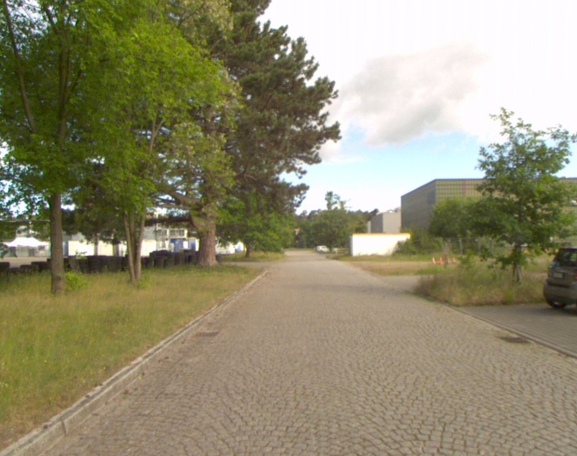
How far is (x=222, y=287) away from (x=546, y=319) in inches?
402

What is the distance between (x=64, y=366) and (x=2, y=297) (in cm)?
866

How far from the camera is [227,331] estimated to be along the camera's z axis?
9.75m

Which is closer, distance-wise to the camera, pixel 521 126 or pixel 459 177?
pixel 521 126

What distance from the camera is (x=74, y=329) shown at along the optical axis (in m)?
8.18

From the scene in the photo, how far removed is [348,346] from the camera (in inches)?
311

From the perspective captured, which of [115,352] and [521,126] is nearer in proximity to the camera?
[115,352]

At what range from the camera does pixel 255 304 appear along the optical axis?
14.1m

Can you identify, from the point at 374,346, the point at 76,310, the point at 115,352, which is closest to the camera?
the point at 115,352

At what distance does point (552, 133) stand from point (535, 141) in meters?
1.12

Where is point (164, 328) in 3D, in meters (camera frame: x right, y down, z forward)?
(-2.27, 1.86, 8.72)

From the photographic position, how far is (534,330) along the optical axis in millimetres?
9611

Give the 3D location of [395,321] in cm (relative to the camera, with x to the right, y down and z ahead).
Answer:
(238, 209, 1051)

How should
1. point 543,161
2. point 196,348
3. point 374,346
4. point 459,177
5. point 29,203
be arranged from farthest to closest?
1. point 459,177
2. point 543,161
3. point 29,203
4. point 196,348
5. point 374,346

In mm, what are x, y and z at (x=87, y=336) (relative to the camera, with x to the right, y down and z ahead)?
(-3184, 1735, 7562)

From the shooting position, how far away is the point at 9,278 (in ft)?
47.2

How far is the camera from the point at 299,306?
13.3 metres

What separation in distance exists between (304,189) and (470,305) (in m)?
19.4

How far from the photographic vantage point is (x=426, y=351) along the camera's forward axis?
7563mm

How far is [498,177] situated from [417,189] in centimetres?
6291

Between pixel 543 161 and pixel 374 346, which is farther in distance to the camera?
pixel 543 161

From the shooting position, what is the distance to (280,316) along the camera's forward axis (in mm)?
11455

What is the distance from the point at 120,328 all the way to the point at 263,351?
8.35ft
